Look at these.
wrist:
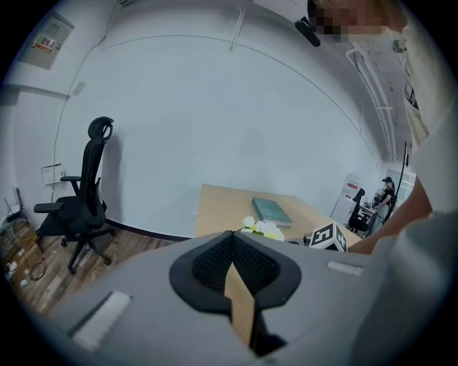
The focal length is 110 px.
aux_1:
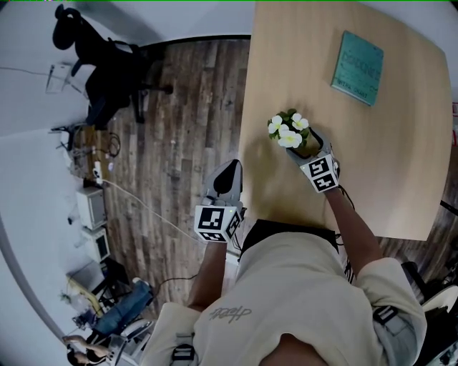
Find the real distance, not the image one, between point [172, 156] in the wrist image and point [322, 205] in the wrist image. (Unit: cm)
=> 202.6 cm
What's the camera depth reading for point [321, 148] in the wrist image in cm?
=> 103.6 cm
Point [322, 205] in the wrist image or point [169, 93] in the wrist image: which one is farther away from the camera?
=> Point [322, 205] in the wrist image
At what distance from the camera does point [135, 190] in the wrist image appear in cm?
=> 80.3 cm
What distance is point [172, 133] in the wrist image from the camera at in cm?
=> 74.0 cm
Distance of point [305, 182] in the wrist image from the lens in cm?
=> 111.2 cm
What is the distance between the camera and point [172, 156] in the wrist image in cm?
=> 79.0 cm
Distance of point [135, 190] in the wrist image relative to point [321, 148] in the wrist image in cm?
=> 203.0 cm
